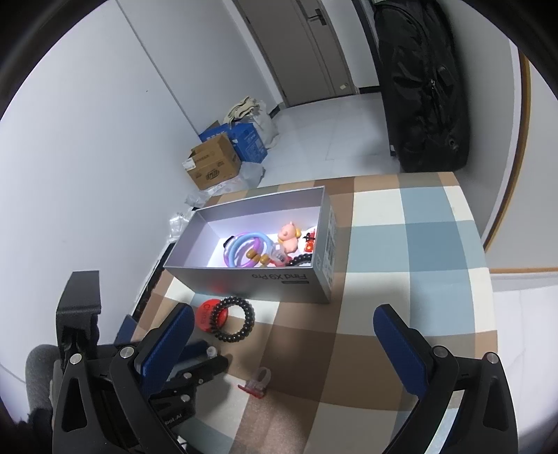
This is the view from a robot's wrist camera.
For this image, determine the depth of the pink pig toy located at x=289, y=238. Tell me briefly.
About 9.9 inches.

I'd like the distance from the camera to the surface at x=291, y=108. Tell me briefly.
Looks like 86.4 inches.

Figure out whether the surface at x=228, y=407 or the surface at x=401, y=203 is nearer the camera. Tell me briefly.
Going with the surface at x=228, y=407.

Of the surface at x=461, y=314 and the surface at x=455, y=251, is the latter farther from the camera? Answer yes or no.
Yes.

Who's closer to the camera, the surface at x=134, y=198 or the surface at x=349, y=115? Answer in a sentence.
That would be the surface at x=134, y=198.

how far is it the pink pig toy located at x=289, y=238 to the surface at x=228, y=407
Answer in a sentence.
I get 7.8 inches.

